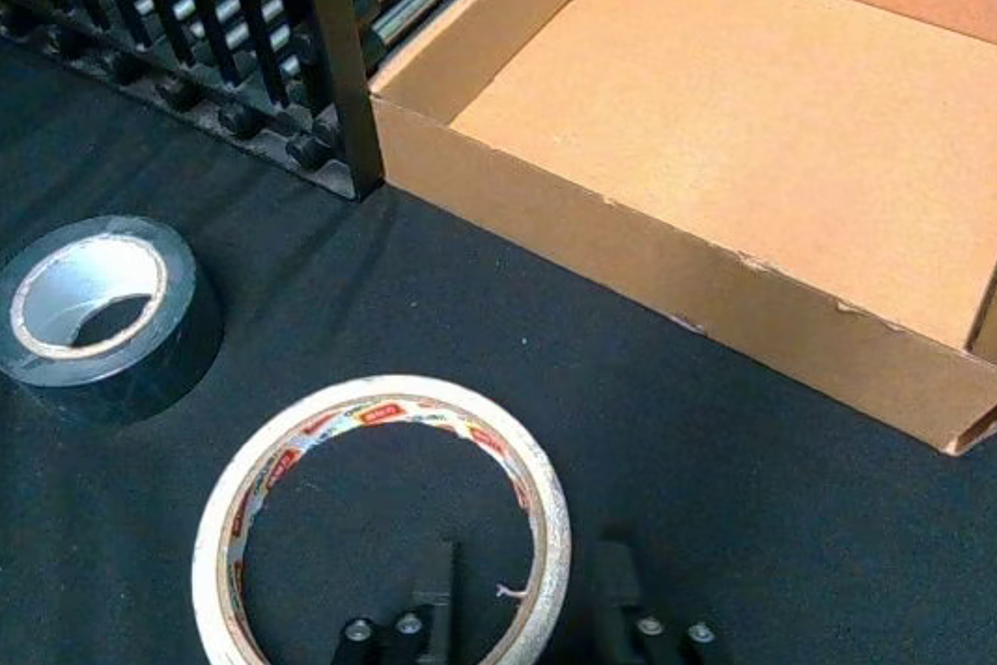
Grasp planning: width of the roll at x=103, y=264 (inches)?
Something like 2.2 inches.
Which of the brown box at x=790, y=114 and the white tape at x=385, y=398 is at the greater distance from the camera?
Farther: the brown box
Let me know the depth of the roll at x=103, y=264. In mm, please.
It's about 221 millimetres away.
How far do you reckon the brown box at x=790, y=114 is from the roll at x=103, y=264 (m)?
Looks like 0.245 metres.
